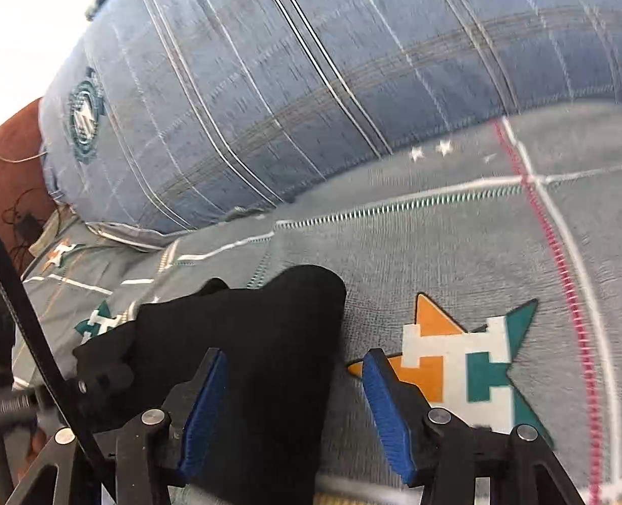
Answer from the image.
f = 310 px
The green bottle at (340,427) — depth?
I can't find the green bottle in this picture.

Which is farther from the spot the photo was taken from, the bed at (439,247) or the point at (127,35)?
I think the point at (127,35).

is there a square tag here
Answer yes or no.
no

